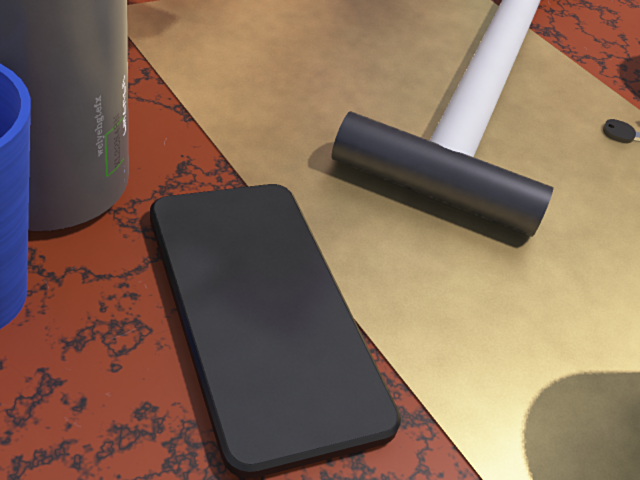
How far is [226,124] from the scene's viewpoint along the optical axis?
414mm

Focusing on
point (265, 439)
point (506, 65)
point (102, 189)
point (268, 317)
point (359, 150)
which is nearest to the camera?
point (265, 439)

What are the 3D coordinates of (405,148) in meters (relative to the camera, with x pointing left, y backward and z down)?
(-0.043, -0.384, -0.046)

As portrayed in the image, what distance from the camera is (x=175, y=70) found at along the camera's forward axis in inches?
17.42

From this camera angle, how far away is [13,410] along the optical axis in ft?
0.908

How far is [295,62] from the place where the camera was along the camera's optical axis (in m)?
0.470

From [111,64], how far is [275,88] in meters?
0.158

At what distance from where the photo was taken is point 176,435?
28.0 centimetres

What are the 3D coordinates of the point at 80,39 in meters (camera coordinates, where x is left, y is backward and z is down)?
(0.087, -0.278, -0.073)

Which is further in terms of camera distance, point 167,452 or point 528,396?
point 528,396

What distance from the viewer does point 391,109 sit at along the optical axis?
0.451 meters

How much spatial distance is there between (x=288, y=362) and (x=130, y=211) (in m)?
0.113

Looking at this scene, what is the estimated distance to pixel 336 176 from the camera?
1.309 feet

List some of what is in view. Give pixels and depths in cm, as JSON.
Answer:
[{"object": "hammer", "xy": [457, 138], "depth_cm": 39.7}, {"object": "key", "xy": [620, 131], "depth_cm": 47.0}]

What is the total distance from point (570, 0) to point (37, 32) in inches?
18.14

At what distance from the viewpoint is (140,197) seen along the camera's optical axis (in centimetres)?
36.5

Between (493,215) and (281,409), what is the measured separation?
159mm

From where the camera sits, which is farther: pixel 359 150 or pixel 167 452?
pixel 359 150
